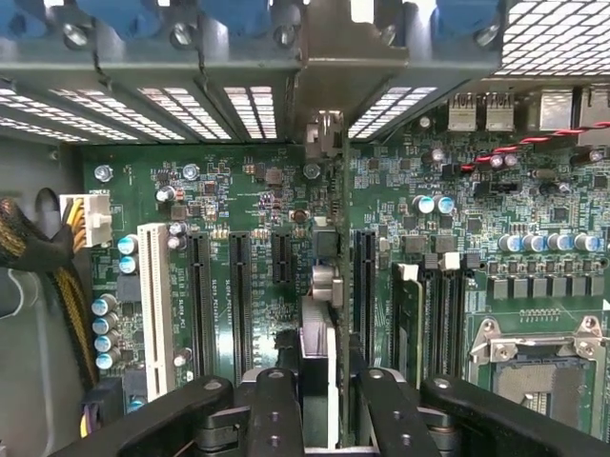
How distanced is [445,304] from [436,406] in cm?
10.2

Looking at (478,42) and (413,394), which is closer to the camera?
(478,42)

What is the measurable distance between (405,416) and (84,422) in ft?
0.498

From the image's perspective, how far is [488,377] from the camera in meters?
0.200

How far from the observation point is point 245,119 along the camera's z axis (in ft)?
0.418

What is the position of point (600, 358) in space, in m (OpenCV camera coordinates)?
(0.162, 0.068, 0.202)

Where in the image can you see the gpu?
(322, 314)

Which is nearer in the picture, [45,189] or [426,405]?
[426,405]

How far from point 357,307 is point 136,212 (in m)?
0.120

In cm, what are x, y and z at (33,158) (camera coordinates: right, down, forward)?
(-11.4, -3.1, 15.6)

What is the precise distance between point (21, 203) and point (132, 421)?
0.372 ft

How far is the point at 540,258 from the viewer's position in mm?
195

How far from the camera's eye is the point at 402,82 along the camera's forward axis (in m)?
0.087

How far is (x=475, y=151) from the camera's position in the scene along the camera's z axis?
18.8 centimetres

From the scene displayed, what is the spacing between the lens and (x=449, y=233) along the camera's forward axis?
0.192 m

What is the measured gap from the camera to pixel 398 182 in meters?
0.188

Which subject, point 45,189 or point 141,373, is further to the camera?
point 141,373

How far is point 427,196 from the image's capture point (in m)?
0.189
